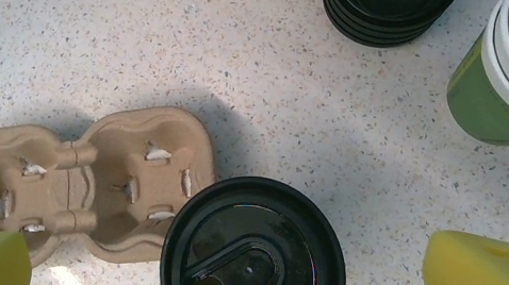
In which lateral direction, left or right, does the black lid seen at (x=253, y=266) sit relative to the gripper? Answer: Going by the photo, right.
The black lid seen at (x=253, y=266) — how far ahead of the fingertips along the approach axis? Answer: The black lid seen at (x=253, y=266) is 7cm ahead.
